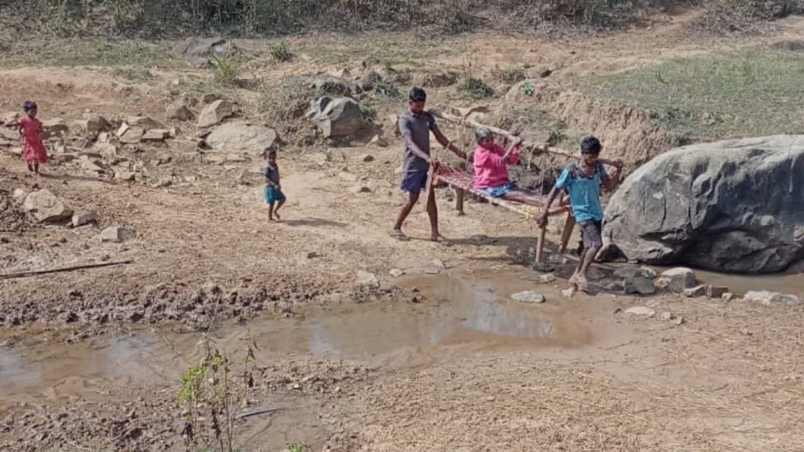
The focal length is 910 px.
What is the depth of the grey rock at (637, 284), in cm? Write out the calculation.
Edges: (622, 284), (655, 287)
True span ≈ 27.3 cm
Span in pixels = √((655 − 622)² + (287 − 284)²) = 33 px
Depth = focal length × true span ÷ span in pixels = 910 × 27.3 ÷ 33 = 752.8 cm
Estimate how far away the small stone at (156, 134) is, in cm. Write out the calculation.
Edges: (141, 136), (171, 136)
True span ≈ 36.0 cm
Span in pixels = 171 − 141 = 30 px
Depth = focal length × true span ÷ span in pixels = 910 × 36.0 ÷ 30 = 1092.0 cm
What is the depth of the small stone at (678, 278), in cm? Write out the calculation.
Edges: (659, 278), (696, 278)
True span ≈ 30.2 cm
Span in pixels = 696 − 659 = 37 px
Depth = focal length × true span ÷ span in pixels = 910 × 30.2 ÷ 37 = 742.8 cm
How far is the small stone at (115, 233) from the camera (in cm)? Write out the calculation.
Edges: (99, 234), (135, 234)
True span ≈ 31.1 cm
Span in pixels = 135 − 99 = 36 px
Depth = focal length × true span ÷ span in pixels = 910 × 31.1 ÷ 36 = 786.1 cm
